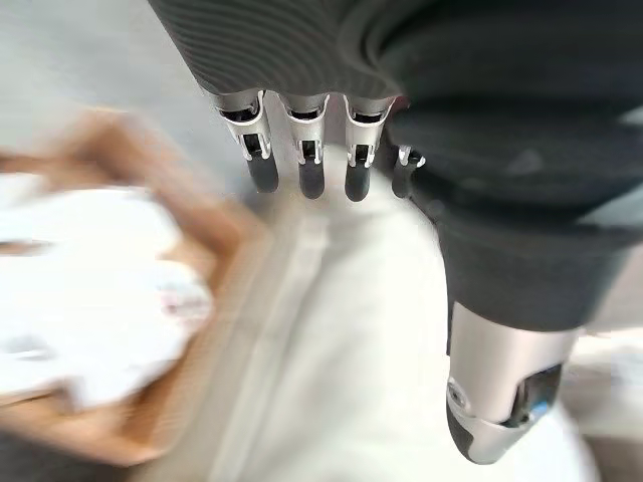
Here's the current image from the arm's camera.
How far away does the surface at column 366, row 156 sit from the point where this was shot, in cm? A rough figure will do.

About 17 centimetres.

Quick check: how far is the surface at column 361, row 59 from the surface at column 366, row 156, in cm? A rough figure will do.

About 10 centimetres.

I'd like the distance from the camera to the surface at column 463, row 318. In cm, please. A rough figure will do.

About 8 centimetres.

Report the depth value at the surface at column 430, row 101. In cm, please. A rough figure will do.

About 6 centimetres.

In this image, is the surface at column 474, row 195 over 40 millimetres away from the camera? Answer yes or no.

Yes.

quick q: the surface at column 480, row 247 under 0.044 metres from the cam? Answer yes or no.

No.

